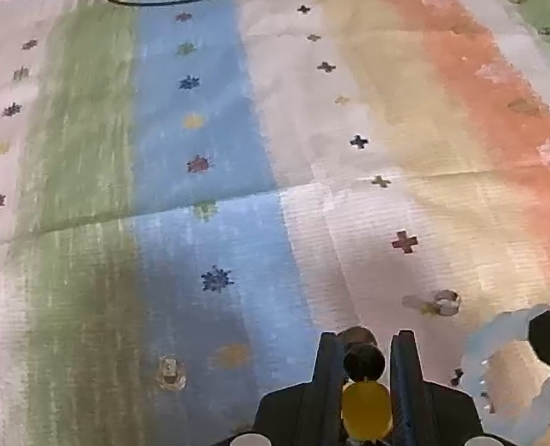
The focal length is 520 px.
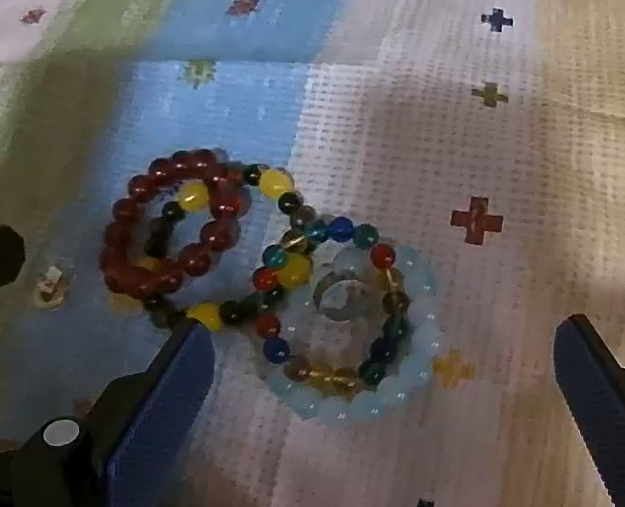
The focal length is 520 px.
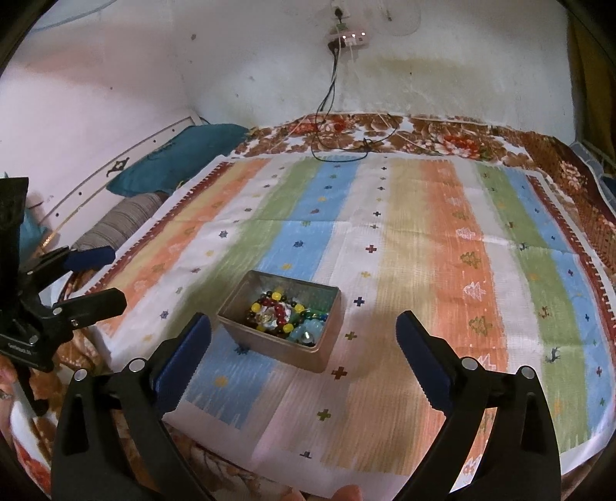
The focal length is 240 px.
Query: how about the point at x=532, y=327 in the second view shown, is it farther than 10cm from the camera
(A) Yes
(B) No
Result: A
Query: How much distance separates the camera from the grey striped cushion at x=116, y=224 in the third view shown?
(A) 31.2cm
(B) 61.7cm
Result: B
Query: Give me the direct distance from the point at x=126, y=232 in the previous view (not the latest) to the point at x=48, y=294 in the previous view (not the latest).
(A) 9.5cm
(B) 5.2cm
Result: B
